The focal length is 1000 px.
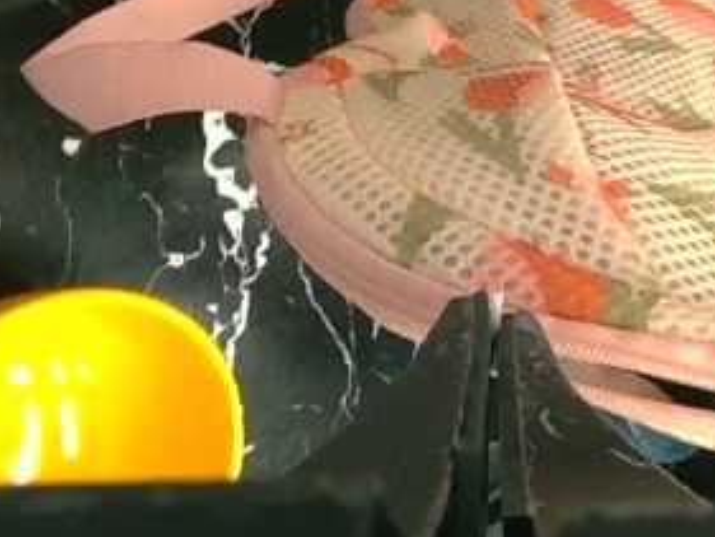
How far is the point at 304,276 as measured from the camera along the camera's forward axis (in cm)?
41.6

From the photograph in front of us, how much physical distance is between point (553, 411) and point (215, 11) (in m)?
0.287

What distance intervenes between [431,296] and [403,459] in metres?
0.115

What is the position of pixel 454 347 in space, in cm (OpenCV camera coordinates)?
(1.2, 0.9, 11.9)

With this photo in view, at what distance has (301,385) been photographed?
42.5 centimetres

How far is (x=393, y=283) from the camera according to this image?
20.6cm

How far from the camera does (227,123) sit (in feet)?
1.239

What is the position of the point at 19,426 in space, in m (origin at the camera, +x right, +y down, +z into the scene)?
(-0.099, 0.046, 0.318)

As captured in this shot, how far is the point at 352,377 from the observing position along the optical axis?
0.444m

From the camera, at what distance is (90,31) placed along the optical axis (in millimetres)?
323

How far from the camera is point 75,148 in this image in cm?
34.0

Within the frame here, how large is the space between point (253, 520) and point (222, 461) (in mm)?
304

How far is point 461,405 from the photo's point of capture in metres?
0.100

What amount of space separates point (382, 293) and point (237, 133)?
189 mm

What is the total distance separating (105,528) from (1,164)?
30.9cm

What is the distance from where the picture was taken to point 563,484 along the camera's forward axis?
80 millimetres

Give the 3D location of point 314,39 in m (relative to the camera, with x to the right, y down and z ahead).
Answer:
(-0.017, -0.091, 0.396)

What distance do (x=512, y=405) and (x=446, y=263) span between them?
102 millimetres
